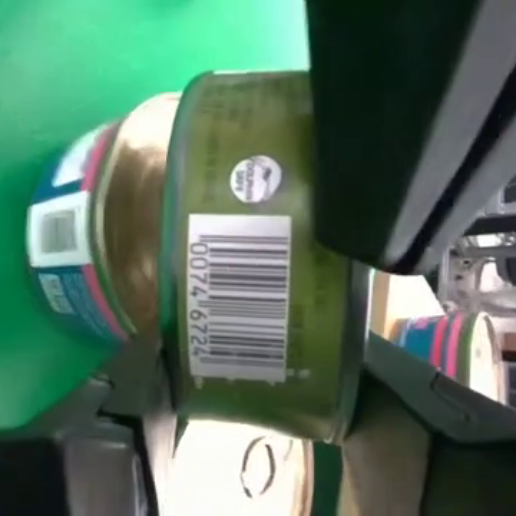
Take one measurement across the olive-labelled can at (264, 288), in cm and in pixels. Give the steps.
Actual size ~ 6.5 cm
Edge pixels: (256, 423), (277, 74)
Size in pixels = sqrt((277 - 256)**2 + (423 - 74)**2) = 350 px
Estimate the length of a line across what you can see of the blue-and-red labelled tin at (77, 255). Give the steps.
Actual size ~ 5.0 cm
Edge pixels: (70, 148), (82, 326)
Size in pixels = sqrt((82 - 70)**2 + (326 - 148)**2) = 178 px
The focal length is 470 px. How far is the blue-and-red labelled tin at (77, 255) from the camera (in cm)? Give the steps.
Distance from the camera = focal length * actual size / size in pixels = 470 * 5.0 / 178 = 13.2 cm
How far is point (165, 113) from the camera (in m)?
0.117
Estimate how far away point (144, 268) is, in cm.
11.0
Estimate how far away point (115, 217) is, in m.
0.111
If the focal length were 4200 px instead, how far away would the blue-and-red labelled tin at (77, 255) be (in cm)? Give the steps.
Distance from the camera = focal length * actual size / size in pixels = 4200 * 5.0 / 178 = 118.0 cm
